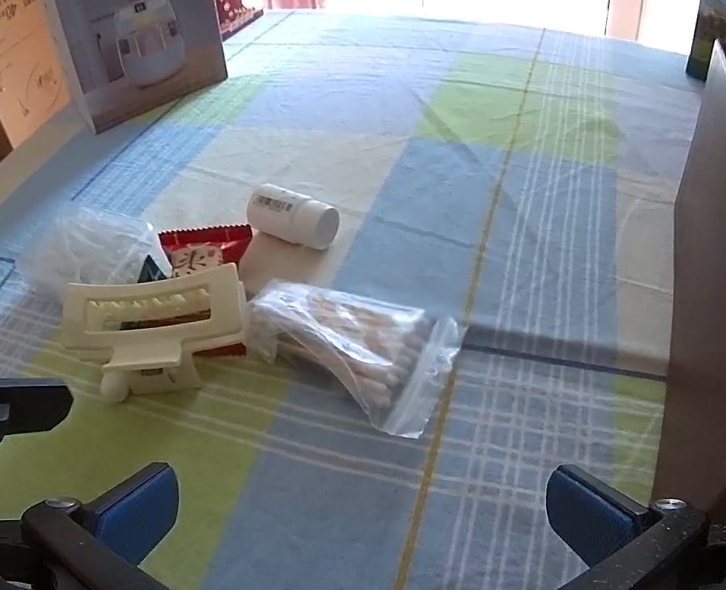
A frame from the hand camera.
**depth from camera for the spot at (503, 432)**
0.224 meters

**The spot at (272, 243) farther than the spot at (521, 322) by?**
0.051 meters

**Along the camera's optical axis, how much farther is the spot at (290, 44) than the spot at (445, 452)?**
0.311 meters

**Give me the range from the camera to the spot at (42, 20).**
1.001 meters

**Is the separation between the spot at (362, 460) and the camera under 0.15 meters? True or false?**
false

